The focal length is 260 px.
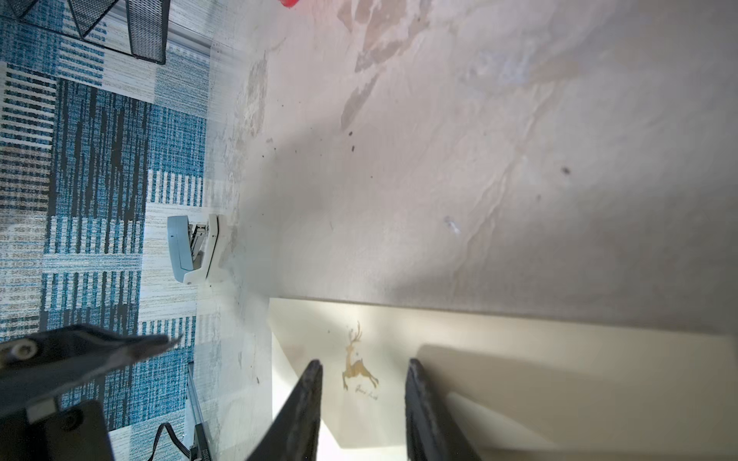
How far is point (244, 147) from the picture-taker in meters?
0.32

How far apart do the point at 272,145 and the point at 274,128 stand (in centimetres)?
1.4

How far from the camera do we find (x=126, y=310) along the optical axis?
1.908ft

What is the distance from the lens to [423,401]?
0.07m

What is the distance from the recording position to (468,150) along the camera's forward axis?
89mm

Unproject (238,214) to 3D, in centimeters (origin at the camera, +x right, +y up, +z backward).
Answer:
(-16.0, 1.7, -32.8)

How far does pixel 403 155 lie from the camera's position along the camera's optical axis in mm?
112

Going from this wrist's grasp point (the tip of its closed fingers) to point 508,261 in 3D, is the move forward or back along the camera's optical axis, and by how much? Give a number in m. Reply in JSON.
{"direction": "back", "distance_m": 0.018}

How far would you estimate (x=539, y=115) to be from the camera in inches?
2.86

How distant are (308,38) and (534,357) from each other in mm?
222

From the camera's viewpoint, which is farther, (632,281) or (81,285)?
(81,285)

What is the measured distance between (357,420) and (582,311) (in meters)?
0.11

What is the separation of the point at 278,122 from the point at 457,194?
0.20 metres

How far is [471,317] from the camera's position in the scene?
0.08 metres

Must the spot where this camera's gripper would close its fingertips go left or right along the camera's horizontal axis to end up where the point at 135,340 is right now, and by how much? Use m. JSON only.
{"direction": "left", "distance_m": 0.130}

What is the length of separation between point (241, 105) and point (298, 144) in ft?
0.66

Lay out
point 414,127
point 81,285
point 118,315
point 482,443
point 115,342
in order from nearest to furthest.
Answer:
1. point 482,443
2. point 414,127
3. point 115,342
4. point 81,285
5. point 118,315

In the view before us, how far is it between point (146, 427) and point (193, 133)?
2.186ft

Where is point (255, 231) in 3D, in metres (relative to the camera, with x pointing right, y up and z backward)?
(-0.115, -0.003, -0.271)

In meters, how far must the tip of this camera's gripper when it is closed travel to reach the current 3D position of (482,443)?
0.04

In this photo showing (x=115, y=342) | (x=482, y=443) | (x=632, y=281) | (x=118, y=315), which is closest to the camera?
(x=632, y=281)

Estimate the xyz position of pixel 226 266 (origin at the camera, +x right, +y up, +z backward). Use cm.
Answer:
(-19.7, -5.0, -36.8)

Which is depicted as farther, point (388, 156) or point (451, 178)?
point (388, 156)

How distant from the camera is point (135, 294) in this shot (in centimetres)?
59.0

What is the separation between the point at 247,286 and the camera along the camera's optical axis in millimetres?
282

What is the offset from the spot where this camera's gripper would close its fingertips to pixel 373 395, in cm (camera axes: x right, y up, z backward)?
(0.3, -2.1, -2.4)

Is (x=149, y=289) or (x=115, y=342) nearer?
(x=115, y=342)
